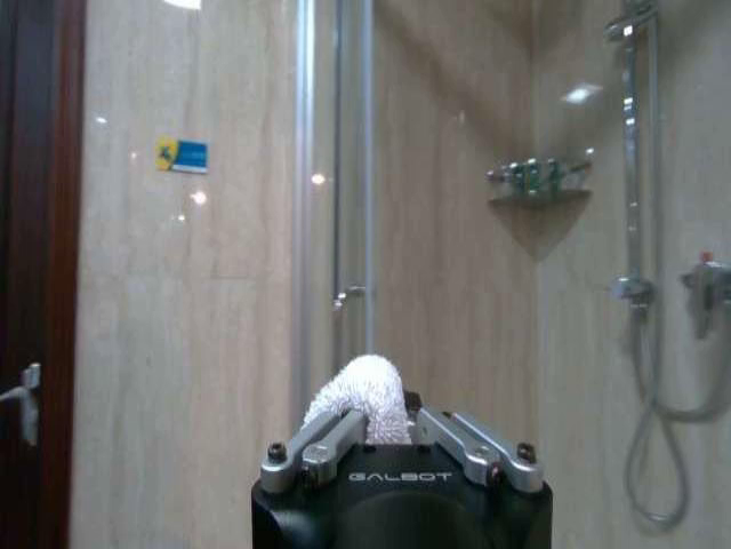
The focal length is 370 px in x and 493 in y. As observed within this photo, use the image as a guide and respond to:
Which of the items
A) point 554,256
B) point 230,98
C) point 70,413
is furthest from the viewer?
point 554,256

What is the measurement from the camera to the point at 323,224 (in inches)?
41.28

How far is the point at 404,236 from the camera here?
1.19 m

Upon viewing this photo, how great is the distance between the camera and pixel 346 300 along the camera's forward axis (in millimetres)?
654

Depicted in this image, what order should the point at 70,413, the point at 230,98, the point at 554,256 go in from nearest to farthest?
the point at 70,413 < the point at 230,98 < the point at 554,256

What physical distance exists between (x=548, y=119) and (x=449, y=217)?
0.47m

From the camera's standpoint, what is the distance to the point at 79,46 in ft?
2.96

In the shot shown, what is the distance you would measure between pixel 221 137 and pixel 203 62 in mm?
160

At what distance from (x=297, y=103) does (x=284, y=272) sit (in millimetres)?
366

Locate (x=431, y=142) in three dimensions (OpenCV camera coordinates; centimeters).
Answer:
(20.8, -34.5, 123.7)

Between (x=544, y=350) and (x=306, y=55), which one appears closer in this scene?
(x=306, y=55)

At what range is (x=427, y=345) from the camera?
1194 millimetres

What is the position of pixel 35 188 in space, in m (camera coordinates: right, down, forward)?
(-0.853, -0.178, 0.951)

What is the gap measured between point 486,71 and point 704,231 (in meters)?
0.75

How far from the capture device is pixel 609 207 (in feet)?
3.62

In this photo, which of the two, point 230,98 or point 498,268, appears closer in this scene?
point 230,98

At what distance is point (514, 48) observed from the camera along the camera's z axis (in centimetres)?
136.4

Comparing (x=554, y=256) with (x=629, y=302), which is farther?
(x=554, y=256)

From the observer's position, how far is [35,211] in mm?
949

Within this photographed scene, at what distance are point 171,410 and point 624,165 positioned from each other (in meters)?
1.33

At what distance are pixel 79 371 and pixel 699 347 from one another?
148.3 cm

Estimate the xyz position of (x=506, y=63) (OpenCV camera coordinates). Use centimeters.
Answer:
(50.2, -59.2, 135.0)

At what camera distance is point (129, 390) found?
91.6cm
